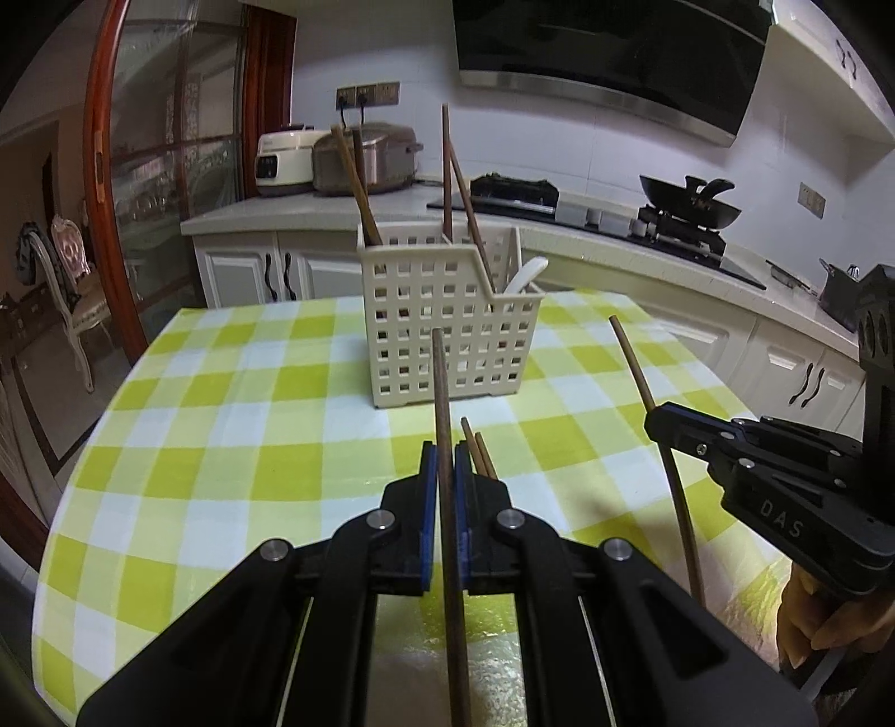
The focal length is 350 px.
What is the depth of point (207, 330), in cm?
40.7
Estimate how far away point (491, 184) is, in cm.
73.7
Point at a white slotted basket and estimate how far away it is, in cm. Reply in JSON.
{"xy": [424, 283], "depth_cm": 24.4}
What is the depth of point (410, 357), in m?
0.280
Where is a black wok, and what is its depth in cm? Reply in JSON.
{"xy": [697, 205], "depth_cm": 57.5}
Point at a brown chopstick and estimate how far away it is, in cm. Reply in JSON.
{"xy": [676, 485], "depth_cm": 15.1}
